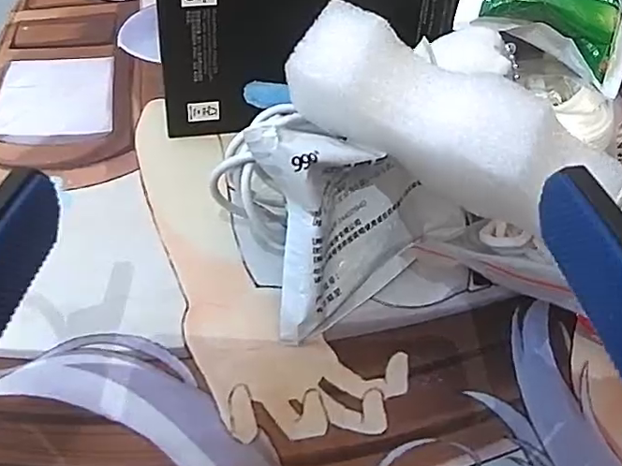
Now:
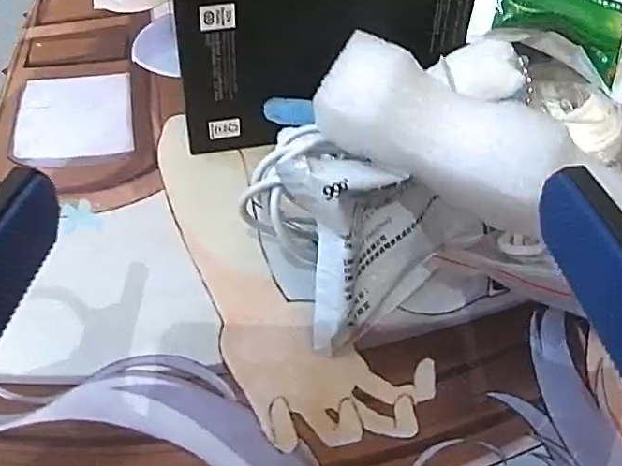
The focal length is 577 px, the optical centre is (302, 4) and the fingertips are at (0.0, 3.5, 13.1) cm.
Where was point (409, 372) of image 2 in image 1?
[381, 366]
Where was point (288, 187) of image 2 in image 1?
[259, 161]
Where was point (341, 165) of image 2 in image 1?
[313, 138]
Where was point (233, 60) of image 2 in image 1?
[214, 40]
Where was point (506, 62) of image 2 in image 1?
[492, 47]
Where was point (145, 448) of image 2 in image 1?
[97, 429]
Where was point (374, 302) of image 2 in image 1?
[345, 290]
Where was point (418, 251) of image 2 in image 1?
[394, 240]
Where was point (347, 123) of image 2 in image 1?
[319, 92]
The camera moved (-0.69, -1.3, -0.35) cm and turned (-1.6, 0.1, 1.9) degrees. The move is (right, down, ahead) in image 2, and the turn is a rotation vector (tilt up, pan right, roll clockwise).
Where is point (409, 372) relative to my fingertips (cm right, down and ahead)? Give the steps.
Same point in image 1: (381, 366)
Lens distortion: too large to triangulate
Depth ≈ 14.6 cm
Right of the camera ≈ 3.3 cm
Down from the camera ≈ 11.1 cm
Offset = (right, down, depth) - fingertips = (3.3, 11.1, 14.6) - (0.0, 3.5, 13.1) = (3.3, 7.6, 1.5) cm
Is that point where the fingertips would close? no
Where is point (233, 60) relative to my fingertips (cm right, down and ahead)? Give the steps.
Same point in image 1: (214, 40)
Lens distortion: small
Without the rotation = (214, 40) rotated by (1.6, -0.1, -1.9) degrees = (214, 27)
Parallax in y = 27 - 60 = -33 px
Pixels from centre = 27 - 4 = 23 px
Depth = (focal length · move down - pixels from centre · move ahead) / parallax = (577 · (-1.3) - 23 · (-0.35)) / (-33) = (-750.1 - (-8.05)) / (-33) = -742.05 / (-33) = 22.5 cm
Right of the camera = (x - centre x) · depth / focal length = (233 - 302) · 22.5 / 577 = -2.7 cm
Down from the camera = (y - centre y) · depth / focal length = (60 - 4) · 22.5 / 577 = 2.2 cm
Offset = (right, down, depth) - fingertips = (-2.7, 2.2, 22.5) - (0.0, 3.5, 13.1) = (-2.7, -1.3, 9.4) cm
Is that point where the fingertips would close? no
